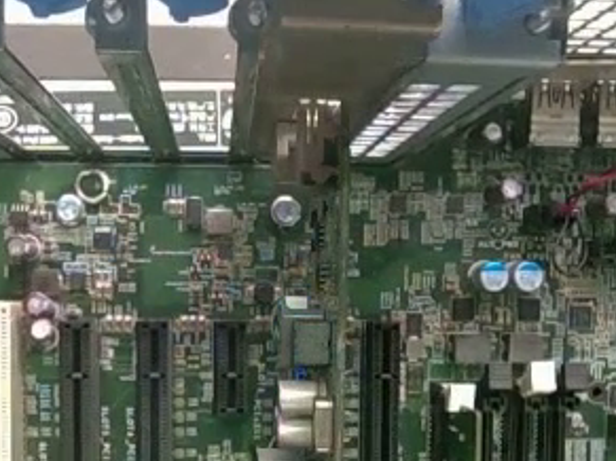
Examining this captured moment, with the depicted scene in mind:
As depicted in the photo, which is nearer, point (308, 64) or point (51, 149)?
point (308, 64)

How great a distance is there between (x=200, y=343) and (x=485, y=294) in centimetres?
8.0

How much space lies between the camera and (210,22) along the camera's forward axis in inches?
4.77

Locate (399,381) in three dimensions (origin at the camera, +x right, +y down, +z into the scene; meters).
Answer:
(0.025, 0.042, 0.228)

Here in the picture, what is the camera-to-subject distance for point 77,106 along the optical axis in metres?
0.17

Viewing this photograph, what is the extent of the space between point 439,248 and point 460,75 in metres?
0.11

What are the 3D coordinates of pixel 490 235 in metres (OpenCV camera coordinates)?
(0.050, 0.002, 0.236)

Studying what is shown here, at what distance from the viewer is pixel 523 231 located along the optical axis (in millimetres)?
236

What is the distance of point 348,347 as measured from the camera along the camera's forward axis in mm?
228

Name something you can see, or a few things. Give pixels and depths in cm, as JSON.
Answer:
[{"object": "motherboard", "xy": [595, 292], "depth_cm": 23.8}]

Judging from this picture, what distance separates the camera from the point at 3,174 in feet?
0.73

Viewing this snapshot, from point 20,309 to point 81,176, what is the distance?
40 mm

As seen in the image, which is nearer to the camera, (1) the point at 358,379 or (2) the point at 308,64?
(2) the point at 308,64

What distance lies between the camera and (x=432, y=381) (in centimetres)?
23.1

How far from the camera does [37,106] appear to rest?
165 mm

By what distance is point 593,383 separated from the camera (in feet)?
0.77

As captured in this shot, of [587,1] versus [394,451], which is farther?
[394,451]

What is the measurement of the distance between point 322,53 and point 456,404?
11.7 cm
